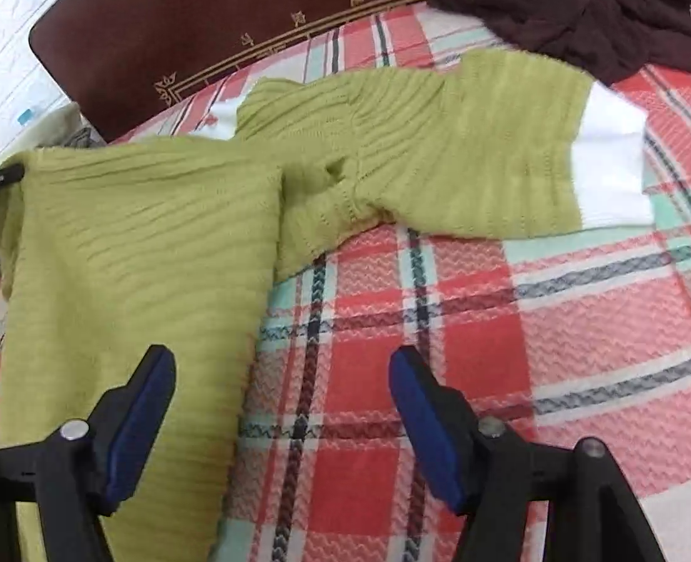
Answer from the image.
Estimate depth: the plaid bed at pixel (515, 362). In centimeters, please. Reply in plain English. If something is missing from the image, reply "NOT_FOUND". The depth of the plaid bed at pixel (515, 362) is 13.0cm.
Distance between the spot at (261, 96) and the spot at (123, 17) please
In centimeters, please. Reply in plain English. Between the spot at (261, 96) and the spot at (123, 17), the distance is 30.2cm.
